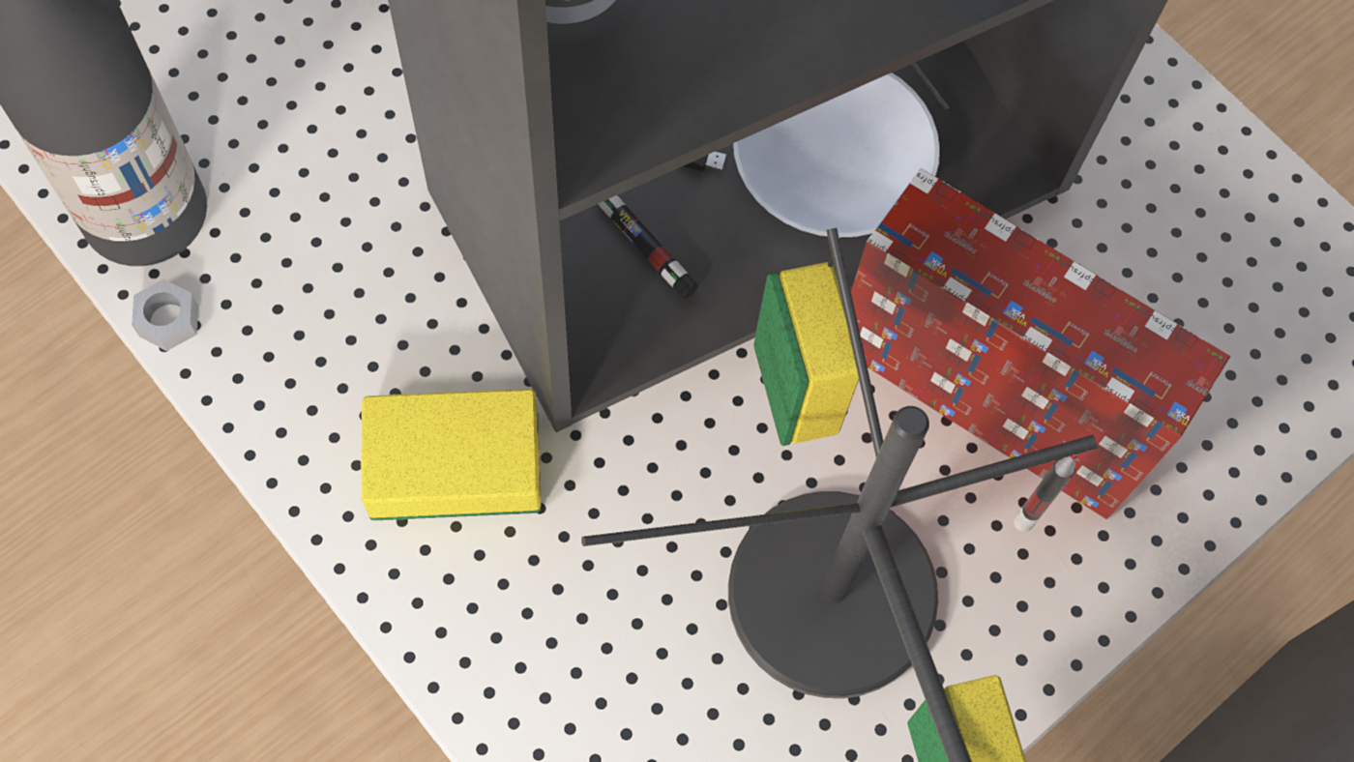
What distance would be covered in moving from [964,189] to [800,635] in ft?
1.14

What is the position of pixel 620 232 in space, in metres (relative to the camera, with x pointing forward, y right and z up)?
(1.199, -0.039, 0.103)

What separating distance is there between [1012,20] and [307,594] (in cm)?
94.3

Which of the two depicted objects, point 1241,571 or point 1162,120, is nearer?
point 1162,120

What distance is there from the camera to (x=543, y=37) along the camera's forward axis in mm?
721

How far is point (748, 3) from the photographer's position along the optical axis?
918 mm

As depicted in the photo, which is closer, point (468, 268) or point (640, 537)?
point (640, 537)

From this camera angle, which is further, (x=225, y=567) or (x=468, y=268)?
(x=225, y=567)

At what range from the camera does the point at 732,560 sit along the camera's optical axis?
1.13 m

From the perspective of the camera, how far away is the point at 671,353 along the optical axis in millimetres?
1166

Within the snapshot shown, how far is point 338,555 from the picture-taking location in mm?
1119

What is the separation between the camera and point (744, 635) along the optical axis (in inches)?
43.12

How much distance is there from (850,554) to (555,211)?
0.28 m

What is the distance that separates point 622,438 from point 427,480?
137 mm

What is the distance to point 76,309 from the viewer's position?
6.057 feet

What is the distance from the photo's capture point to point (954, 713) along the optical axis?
0.90 m

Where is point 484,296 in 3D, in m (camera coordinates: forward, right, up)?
(1.189, -0.133, 0.058)
